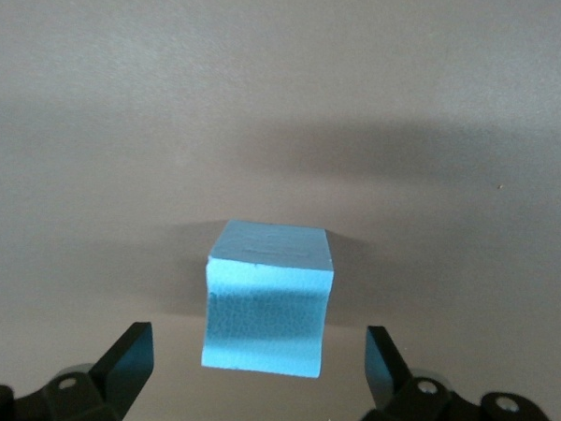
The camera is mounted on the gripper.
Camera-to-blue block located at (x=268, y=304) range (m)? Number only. 0.161
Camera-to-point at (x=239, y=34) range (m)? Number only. 0.193
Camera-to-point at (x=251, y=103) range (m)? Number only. 0.202
